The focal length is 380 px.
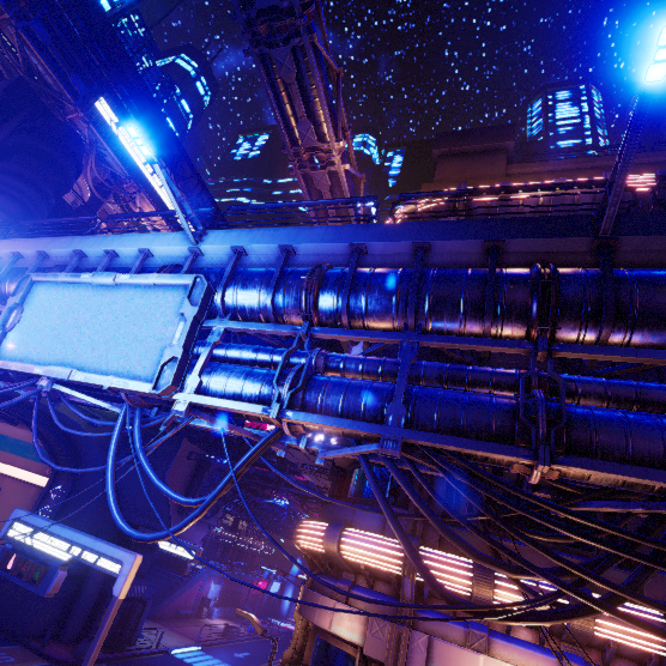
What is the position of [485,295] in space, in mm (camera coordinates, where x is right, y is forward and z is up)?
(3112, 8016, 763)

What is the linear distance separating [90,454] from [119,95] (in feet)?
125

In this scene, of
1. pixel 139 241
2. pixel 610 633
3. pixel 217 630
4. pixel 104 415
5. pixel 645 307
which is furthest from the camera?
pixel 217 630

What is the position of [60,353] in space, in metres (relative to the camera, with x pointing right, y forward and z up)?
(-7.34, 10.01, -0.57)

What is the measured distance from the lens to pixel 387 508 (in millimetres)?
7421

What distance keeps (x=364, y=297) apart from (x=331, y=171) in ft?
39.1

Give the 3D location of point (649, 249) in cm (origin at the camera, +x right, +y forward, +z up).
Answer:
(605, 764, 158)

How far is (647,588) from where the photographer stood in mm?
8161

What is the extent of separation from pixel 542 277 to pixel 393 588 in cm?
829

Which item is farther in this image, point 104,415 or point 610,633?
point 104,415

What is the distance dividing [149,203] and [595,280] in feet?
163

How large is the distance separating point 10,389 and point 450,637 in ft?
45.8

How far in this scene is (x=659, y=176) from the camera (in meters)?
8.33

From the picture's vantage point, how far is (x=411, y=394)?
794 centimetres

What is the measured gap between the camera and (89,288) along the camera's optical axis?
35.5ft

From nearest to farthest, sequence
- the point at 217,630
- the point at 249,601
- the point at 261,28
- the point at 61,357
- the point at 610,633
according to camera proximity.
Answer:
the point at 610,633
the point at 61,357
the point at 261,28
the point at 217,630
the point at 249,601

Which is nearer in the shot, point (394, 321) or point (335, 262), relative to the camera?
point (394, 321)

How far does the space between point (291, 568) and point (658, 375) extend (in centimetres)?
7101

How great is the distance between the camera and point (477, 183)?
19224 mm

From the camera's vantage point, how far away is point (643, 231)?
748 centimetres

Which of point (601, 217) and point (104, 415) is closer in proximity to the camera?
point (601, 217)

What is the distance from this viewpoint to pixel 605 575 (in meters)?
8.54

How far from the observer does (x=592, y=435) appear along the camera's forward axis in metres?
6.65
